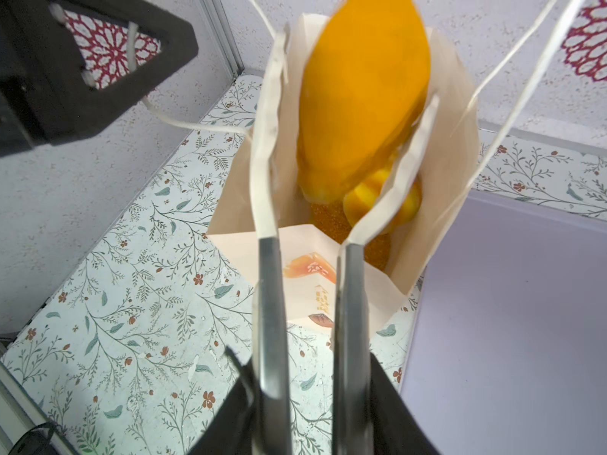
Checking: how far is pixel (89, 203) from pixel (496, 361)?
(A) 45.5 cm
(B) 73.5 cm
(B) 73.5 cm
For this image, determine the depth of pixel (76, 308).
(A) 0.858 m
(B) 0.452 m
(B) 0.452 m
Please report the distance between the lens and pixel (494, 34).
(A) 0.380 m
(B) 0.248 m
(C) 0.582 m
(A) 0.380 m
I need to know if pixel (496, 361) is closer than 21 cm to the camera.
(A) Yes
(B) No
(B) No
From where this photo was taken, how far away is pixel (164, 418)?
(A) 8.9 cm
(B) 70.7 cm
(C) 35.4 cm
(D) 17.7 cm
(C) 35.4 cm
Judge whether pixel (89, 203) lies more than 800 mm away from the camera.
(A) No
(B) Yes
(A) No
